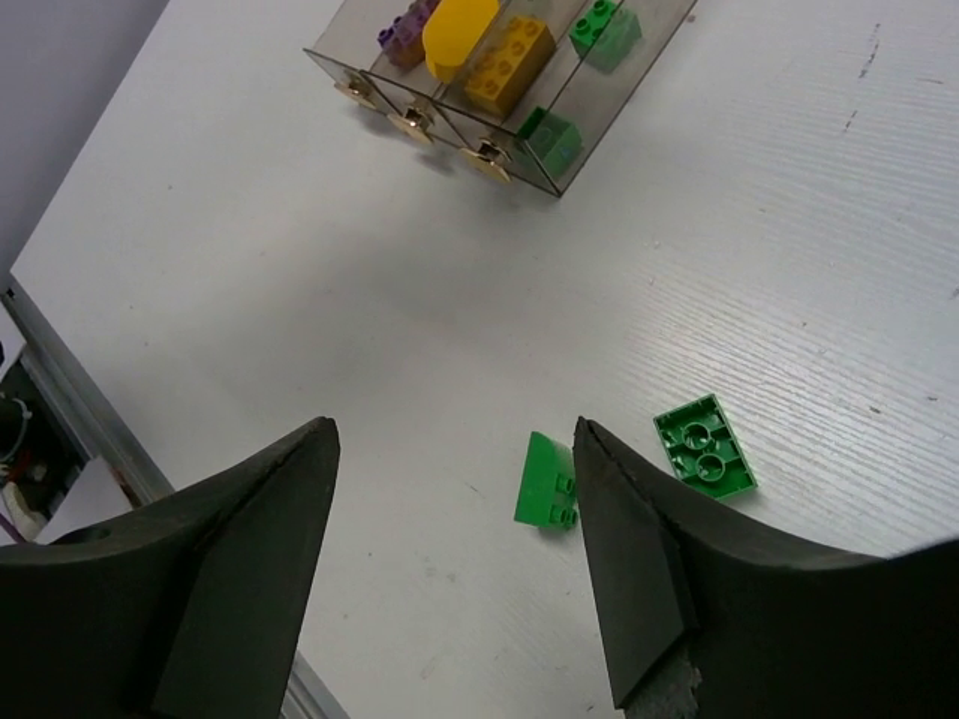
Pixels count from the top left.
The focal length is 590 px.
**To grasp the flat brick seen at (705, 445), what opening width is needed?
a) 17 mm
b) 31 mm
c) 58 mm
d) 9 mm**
b

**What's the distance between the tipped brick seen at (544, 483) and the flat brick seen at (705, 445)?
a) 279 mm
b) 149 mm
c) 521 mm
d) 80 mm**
d

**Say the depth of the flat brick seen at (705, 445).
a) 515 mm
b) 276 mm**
b

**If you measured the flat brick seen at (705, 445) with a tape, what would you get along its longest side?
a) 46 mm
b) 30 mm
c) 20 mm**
a

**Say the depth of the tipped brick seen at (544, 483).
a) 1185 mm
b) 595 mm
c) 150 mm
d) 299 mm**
d

